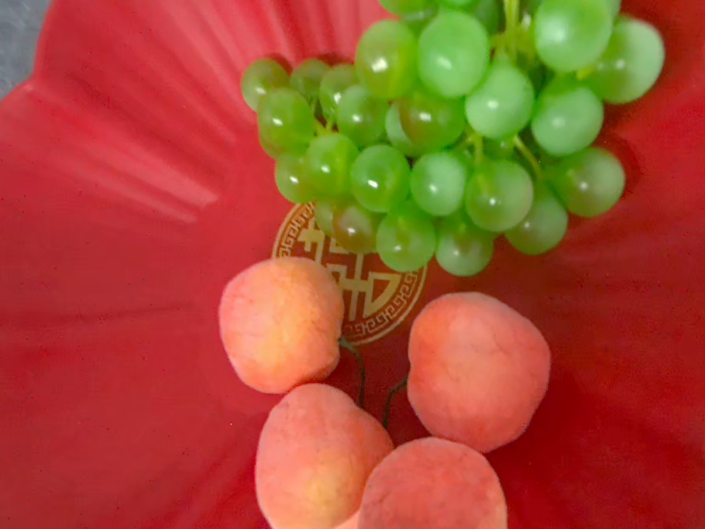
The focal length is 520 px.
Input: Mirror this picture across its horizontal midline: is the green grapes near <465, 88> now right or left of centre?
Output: Right
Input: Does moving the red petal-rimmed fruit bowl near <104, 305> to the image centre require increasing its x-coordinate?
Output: Yes
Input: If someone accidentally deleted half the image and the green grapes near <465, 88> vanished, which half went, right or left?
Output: Right
